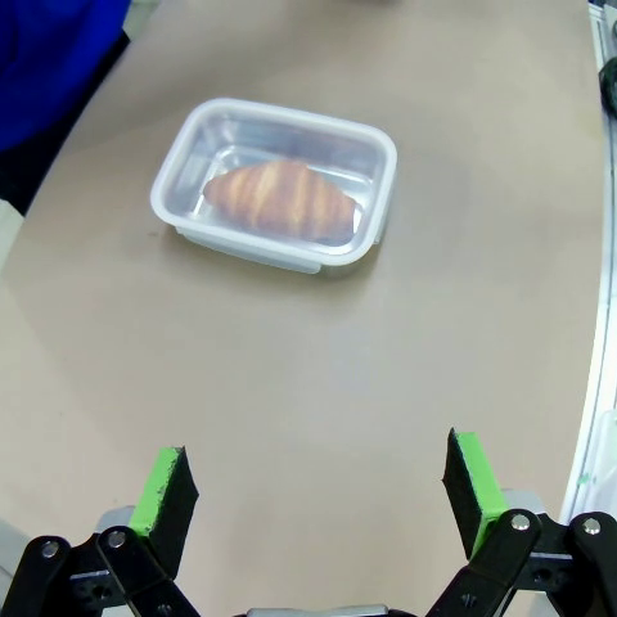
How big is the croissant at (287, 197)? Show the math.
Real size ≈ 13.8 cm
Opposite edges: (206, 183), (354, 210)
Size in the image = √((354 − 206)² + (210 − 183)²) = 150 px
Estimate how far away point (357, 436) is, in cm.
37.1
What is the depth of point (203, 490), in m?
0.36
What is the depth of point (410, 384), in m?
0.38
